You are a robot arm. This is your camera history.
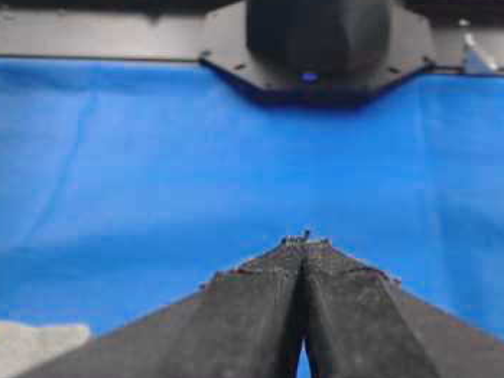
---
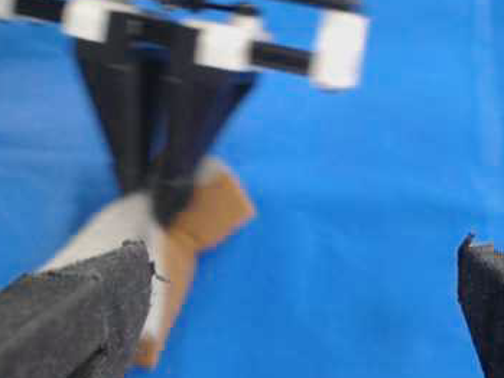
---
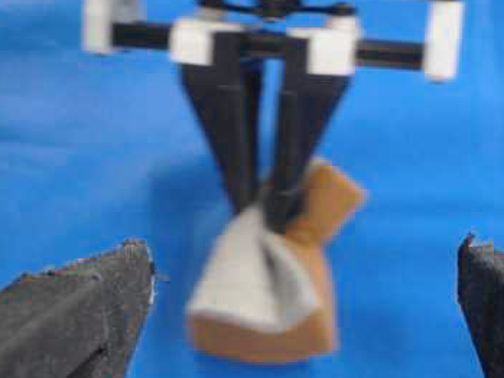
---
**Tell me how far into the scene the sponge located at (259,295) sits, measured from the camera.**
Looks like 13.2 inches.

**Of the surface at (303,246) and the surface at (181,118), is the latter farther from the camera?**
yes

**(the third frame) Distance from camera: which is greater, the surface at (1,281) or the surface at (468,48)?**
The surface at (468,48) is farther.

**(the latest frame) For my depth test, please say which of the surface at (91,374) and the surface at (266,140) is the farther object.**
The surface at (266,140) is further away.

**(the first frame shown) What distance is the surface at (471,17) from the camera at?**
It's about 34.7 inches away.

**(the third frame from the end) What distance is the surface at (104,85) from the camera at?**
The camera is 30.0 inches from the surface at (104,85).

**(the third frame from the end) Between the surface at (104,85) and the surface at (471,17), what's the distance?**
They're about 14.2 inches apart.

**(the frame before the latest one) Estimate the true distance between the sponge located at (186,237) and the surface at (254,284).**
Roughly 1.6 inches.

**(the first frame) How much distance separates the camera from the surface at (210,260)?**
It's roughly 22.2 inches from the lens.

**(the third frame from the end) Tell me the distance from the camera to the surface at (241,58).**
The depth is 30.2 inches.

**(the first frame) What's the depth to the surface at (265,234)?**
I'd estimate 23.1 inches.

